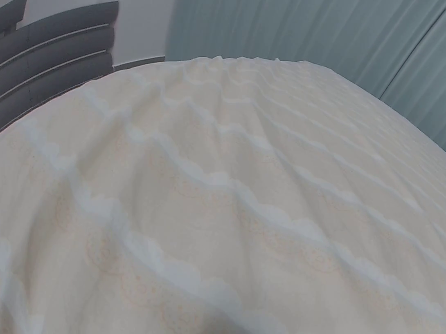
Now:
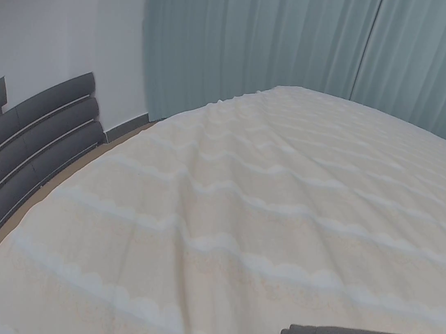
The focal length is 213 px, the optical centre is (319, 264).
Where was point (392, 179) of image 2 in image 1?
[405, 227]
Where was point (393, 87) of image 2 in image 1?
[430, 100]
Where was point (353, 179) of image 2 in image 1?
[346, 221]
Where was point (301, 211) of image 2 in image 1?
[217, 291]
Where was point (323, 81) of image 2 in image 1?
[357, 71]
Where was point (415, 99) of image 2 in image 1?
out of view
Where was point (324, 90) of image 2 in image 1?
[355, 80]
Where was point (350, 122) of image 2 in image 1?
[371, 124]
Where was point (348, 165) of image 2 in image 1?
[347, 189]
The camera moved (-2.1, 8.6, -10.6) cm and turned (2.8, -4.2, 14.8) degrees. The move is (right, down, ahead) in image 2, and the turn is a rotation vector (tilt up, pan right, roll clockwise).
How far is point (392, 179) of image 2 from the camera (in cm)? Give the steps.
Match in image 1: (405, 227)
Lens distortion: too large to triangulate
Depth by eye ≈ 32.8 cm
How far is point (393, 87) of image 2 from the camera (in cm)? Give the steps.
Match in image 1: (430, 100)
Lens distortion: too large to triangulate
Depth by eye ≈ 104.2 cm
